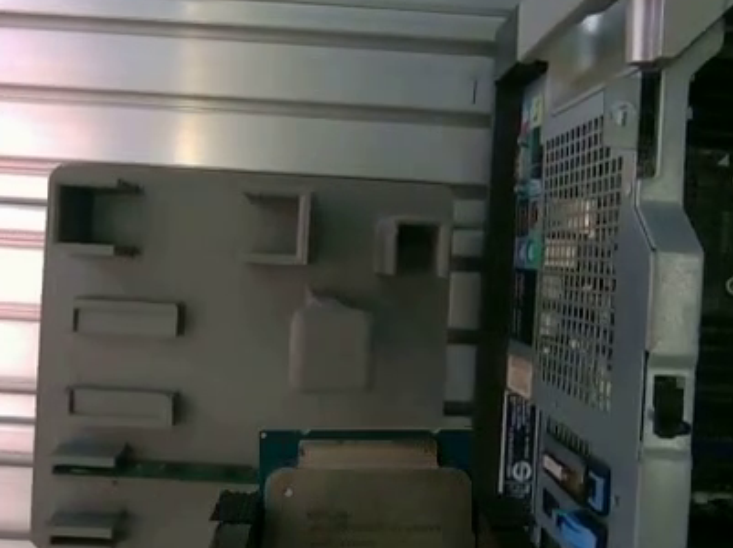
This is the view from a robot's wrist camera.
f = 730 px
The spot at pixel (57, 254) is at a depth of 38 centimetres.
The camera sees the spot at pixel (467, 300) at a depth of 40 centimetres.
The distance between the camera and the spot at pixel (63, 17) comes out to 38 centimetres.
